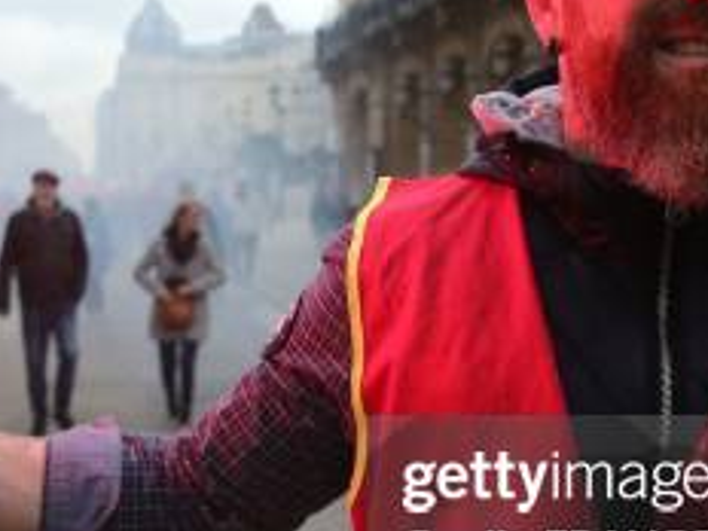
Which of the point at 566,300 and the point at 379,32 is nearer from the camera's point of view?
the point at 566,300

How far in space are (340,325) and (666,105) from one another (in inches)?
16.9

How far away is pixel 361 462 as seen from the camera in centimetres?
149

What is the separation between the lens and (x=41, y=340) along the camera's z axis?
31.3 feet

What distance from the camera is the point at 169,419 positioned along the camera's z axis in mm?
9996

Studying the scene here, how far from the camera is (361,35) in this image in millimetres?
37547

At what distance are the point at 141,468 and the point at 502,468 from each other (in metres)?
0.47

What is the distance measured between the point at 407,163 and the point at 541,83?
110ft

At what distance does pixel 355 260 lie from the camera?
155 cm

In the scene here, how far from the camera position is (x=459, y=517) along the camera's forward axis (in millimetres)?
1468

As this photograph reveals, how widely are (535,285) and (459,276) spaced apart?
8cm

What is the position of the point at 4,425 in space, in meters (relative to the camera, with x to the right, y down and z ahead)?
(-2.55, 1.17, 9.84)

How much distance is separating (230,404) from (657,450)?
1.71ft

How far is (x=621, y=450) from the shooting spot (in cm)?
147

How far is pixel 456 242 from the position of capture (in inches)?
60.2

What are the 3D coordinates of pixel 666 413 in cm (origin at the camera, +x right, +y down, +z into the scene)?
(32, 15, 146)

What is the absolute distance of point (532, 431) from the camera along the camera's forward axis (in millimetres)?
1452

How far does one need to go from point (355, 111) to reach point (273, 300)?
21412mm

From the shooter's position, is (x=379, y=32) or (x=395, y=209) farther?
(x=379, y=32)

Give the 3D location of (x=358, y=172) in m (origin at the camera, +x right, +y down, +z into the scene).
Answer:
(0.09, -2.66, 39.81)
